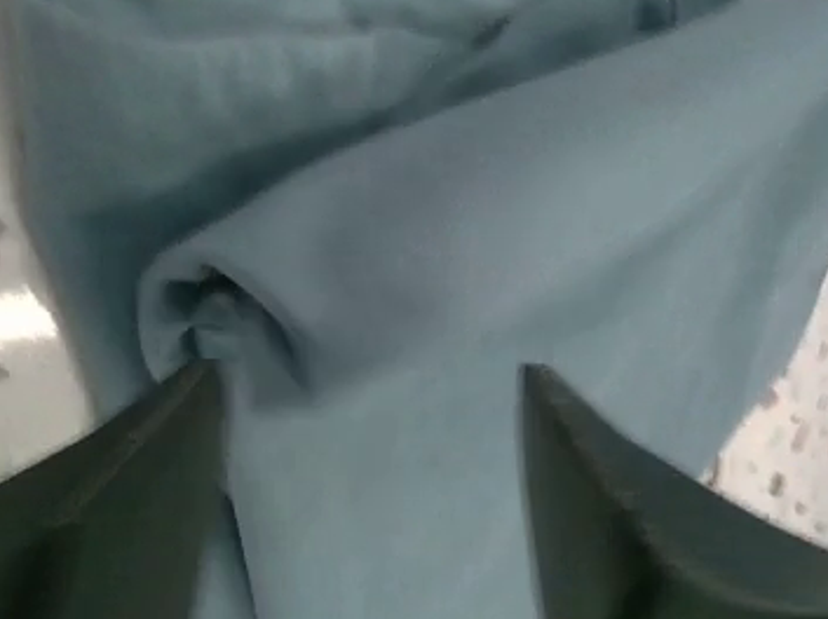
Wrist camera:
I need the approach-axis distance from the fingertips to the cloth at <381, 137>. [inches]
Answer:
3.0 inches
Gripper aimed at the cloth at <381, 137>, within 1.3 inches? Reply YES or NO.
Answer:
YES
